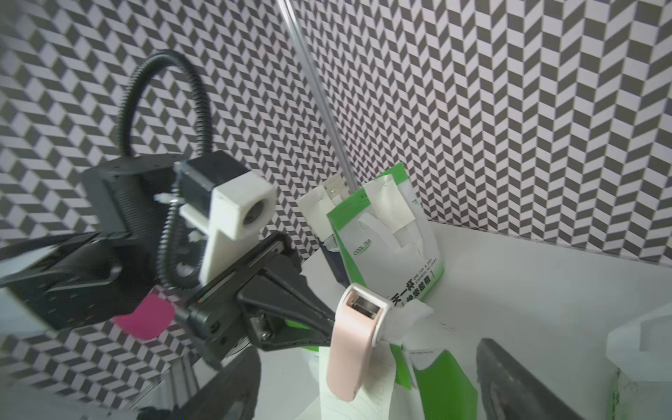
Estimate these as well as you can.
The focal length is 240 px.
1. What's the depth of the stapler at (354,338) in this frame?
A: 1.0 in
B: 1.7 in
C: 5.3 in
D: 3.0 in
C
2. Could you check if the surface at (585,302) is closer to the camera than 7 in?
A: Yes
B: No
B
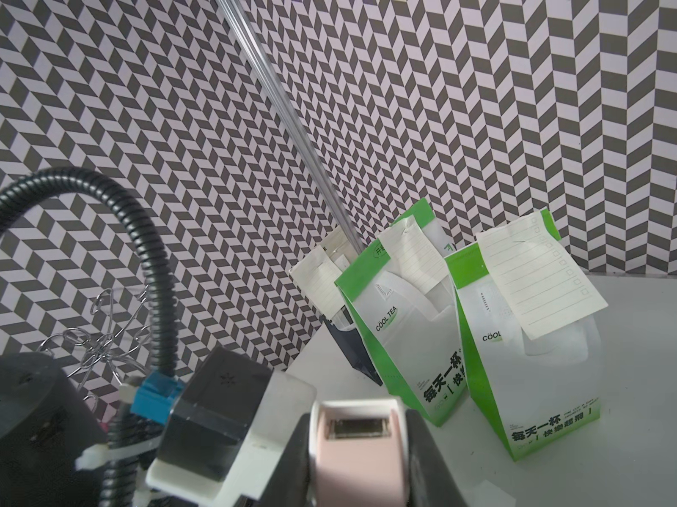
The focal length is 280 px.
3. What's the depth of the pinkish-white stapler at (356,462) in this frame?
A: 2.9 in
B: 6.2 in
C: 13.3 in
A
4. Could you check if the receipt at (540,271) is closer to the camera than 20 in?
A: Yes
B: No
A
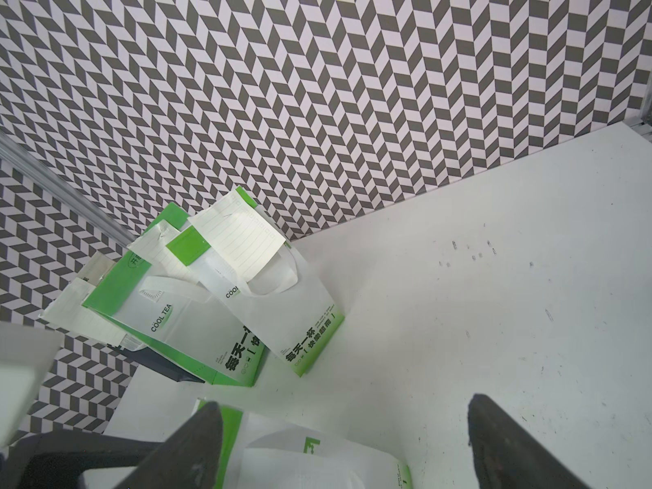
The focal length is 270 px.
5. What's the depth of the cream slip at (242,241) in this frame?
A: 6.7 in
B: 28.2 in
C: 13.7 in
C
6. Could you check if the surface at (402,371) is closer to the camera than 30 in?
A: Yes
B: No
A
